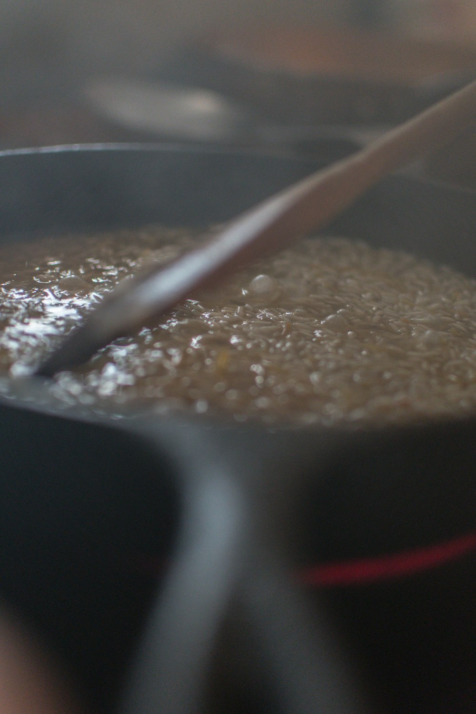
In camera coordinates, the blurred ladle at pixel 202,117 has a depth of 720 mm.
